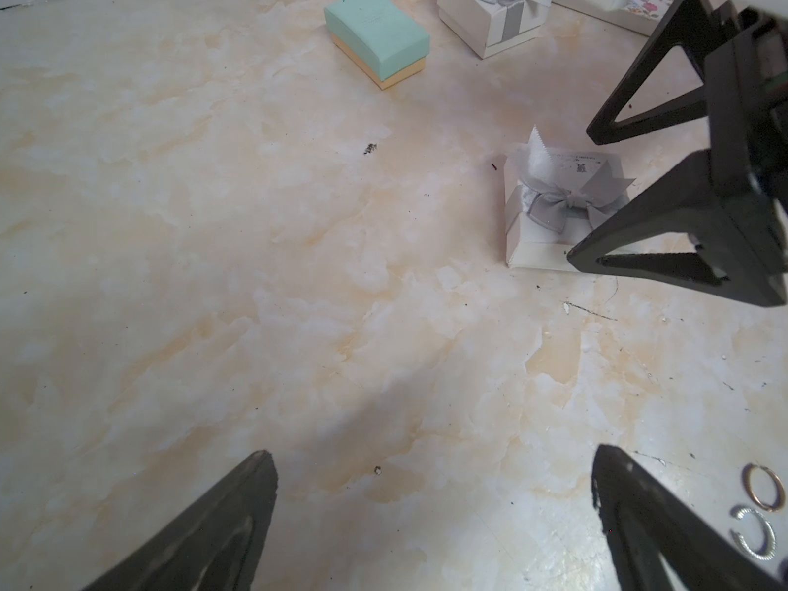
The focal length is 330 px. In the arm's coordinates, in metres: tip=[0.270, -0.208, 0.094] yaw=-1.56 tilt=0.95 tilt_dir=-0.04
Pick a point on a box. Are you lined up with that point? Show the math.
Box: at (491, 27)
Where the gripper would land, going straight down: (420, 467)
Gap right in the image ≈ 0.056 m
Gap up in the image ≈ 0.319 m
Image right, in the arm's axes = (cos(yaw), sin(yaw)) = (cos(-1.56), sin(-1.56)) = (0.011, -1.000)
Image up, in the arm's axes = (-sin(yaw), cos(yaw)) = (1.000, 0.011)
Move = gap right * image right + gap up * image up = 0.056 * (0.011, -1.000) + 0.319 * (1.000, 0.011) = (0.320, -0.052) m
Target = tip + move = (0.270, -0.208) + (0.320, -0.052) = (0.590, -0.260) m
Distance to move = sqrt(0.320^2 + (-0.052)^2) = 0.324 m
Lined up (within 0.02 m)? 0.324 >= 0.02, so no
